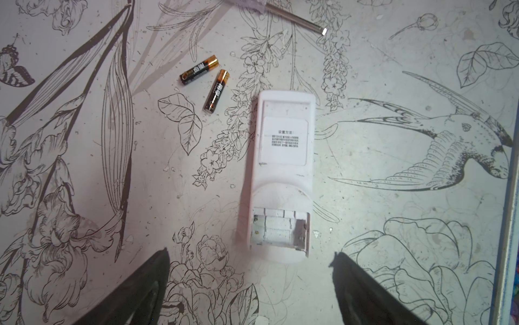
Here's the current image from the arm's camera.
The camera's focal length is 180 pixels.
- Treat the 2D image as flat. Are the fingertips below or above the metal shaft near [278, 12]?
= below
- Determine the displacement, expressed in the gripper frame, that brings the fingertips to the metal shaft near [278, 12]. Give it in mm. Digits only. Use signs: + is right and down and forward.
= 36, -133, 189
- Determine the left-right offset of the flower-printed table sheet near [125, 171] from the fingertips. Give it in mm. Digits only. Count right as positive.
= -126
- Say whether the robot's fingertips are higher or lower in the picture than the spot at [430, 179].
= lower
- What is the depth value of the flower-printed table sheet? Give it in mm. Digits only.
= 188
